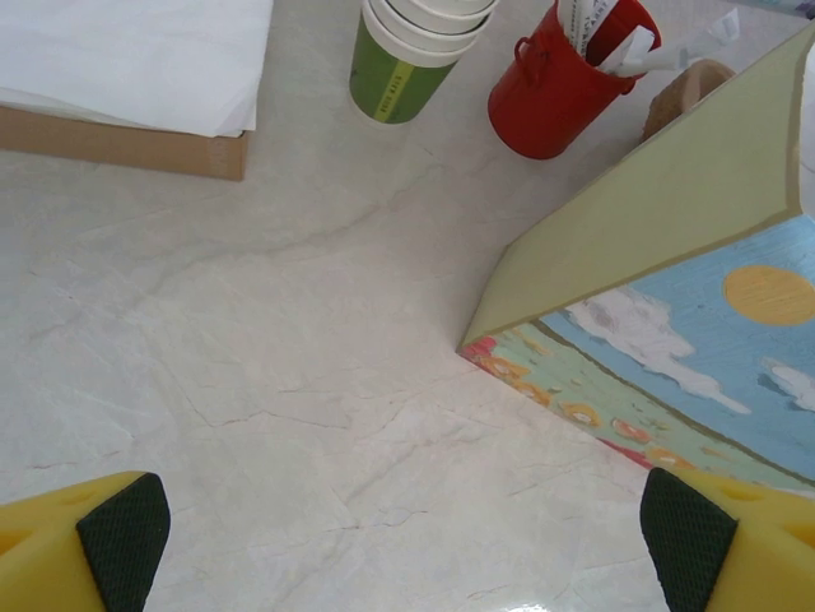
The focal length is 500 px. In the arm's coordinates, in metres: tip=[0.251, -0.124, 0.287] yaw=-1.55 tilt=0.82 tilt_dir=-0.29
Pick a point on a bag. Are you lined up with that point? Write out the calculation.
Bag: pixel (688, 255)
Going straight down, the gripper lands at: (276, 476)
Gap right in the picture: about 0.125 m
Gap up in the picture: about 0.079 m
Picture right, in the arm's axes = (cos(yaw), sin(yaw)) = (cos(-1.55), sin(-1.55)) = (0.021, -1.000)
Picture up, in the arm's axes = (-sin(yaw), cos(yaw)) = (1.000, 0.021)
Move = gap right * picture right + gap up * picture up = 0.125 * (0.021, -1.000) + 0.079 * (1.000, 0.021) = (0.082, -0.123) m
Target = tip + move = (0.251, -0.124) + (0.082, -0.123) = (0.333, -0.247) m
Length of the move = sqrt(0.082^2 + (-0.123)^2) = 0.148 m
Lined up (within 0.02 m)? 0.148 >= 0.02, so no
